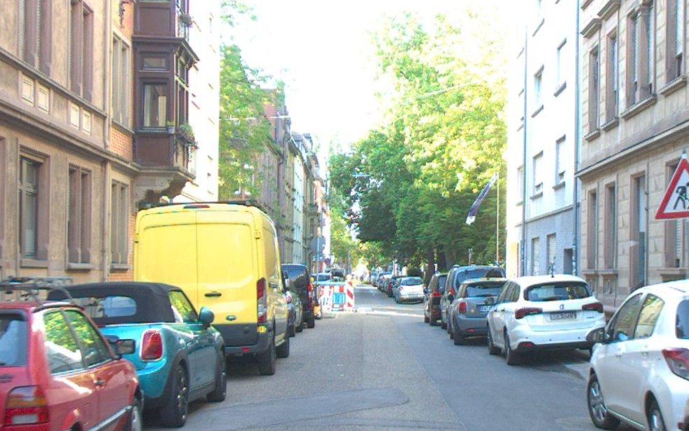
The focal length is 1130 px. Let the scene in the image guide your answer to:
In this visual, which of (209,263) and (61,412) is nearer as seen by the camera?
(61,412)

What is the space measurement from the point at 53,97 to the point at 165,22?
844cm

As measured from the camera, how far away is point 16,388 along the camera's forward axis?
262 inches

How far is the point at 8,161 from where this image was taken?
19.6m

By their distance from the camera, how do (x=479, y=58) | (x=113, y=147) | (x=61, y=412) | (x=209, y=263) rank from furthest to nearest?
1. (x=479, y=58)
2. (x=113, y=147)
3. (x=209, y=263)
4. (x=61, y=412)

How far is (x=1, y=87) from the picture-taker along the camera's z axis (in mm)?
19305

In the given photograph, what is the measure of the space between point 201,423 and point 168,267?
5.28m

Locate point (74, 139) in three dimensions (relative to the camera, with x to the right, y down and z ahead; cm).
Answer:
(-542, -145, 2319)

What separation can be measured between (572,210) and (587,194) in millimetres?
2456

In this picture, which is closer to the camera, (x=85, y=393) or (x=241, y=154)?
(x=85, y=393)

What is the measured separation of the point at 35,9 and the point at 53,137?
90.3 inches

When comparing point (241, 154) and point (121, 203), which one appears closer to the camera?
point (121, 203)

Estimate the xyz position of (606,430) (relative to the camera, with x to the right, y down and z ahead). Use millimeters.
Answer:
(2691, 2104, 11437)

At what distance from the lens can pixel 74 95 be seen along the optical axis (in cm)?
2369

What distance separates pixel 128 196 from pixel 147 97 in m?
3.77

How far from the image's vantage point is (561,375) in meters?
17.8

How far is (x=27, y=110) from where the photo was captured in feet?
67.5

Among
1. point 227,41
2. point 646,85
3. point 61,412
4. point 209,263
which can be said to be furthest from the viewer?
point 227,41

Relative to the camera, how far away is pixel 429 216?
79.2 metres

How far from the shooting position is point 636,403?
408 inches

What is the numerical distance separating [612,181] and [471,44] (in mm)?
30688

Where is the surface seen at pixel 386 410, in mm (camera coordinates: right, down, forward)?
(465, 2067, 12511)

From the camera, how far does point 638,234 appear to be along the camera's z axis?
24.9 meters
